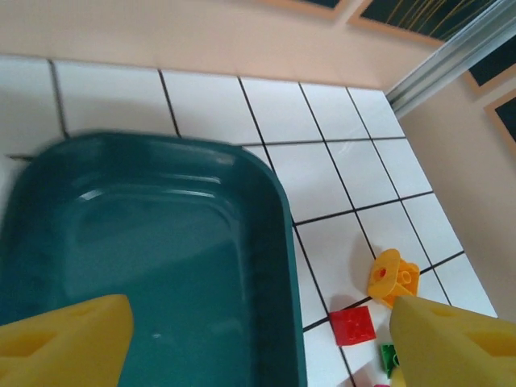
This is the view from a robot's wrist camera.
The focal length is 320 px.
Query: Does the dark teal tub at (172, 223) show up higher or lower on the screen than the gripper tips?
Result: higher
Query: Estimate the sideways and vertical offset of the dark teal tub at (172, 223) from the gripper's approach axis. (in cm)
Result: 7.2 left and 6.7 down
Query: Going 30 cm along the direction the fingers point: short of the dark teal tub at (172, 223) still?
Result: no
